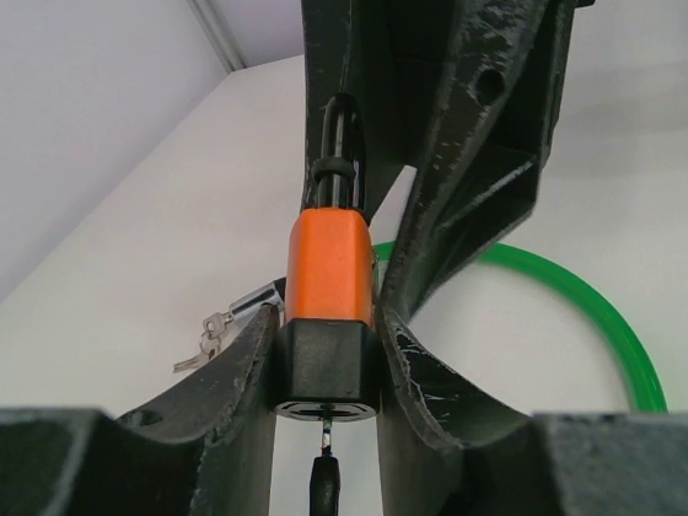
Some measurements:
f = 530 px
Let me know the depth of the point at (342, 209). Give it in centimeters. About 12.0 cm.
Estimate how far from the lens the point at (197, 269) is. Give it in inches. Looks like 19.2 in.
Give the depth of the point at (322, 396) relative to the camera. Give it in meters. Around 0.101 m.
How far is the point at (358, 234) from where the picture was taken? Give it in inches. It's 4.5 in away.
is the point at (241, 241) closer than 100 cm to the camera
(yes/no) Yes.
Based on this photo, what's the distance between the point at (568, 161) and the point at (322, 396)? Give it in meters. My estimate is 0.350 m.
